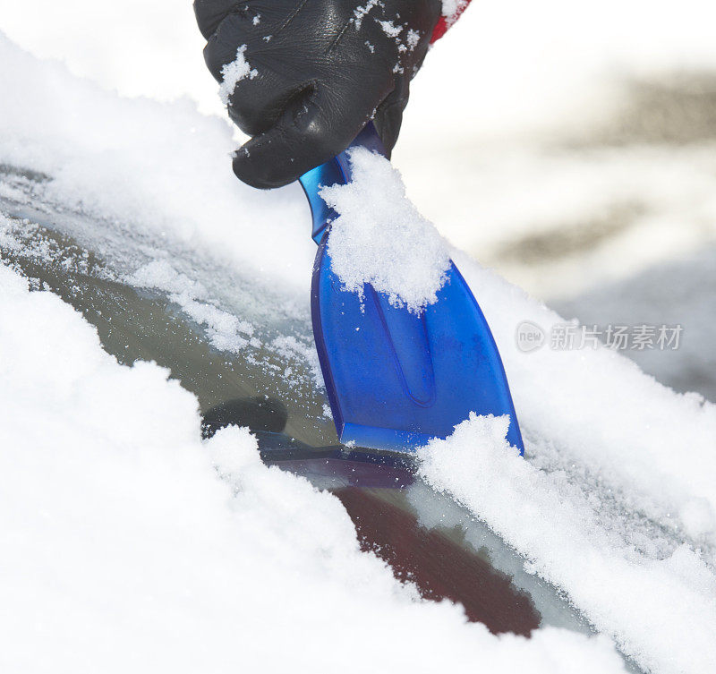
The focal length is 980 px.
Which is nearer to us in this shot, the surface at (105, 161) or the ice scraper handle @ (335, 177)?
the ice scraper handle @ (335, 177)

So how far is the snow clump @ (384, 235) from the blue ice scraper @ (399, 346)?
5.5 cm

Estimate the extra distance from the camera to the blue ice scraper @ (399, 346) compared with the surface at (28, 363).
7.2 cm

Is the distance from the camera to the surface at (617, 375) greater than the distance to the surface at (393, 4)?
yes

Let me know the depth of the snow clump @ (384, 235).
48.3 cm

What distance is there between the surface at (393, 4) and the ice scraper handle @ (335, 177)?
8.8 cm

